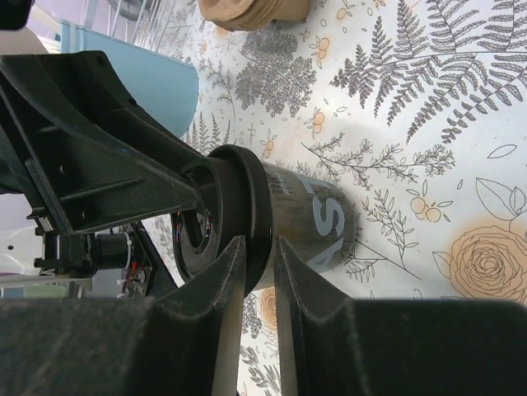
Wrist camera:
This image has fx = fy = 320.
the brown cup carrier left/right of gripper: left
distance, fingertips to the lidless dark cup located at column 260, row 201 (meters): 0.020
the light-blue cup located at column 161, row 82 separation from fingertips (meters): 0.324
